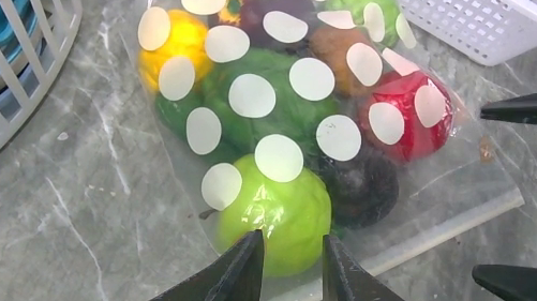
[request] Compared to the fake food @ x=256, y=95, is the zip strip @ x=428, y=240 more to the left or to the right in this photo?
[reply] Right
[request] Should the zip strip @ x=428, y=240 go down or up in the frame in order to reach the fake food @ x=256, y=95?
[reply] Up
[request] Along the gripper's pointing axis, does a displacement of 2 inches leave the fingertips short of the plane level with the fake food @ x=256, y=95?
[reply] Yes
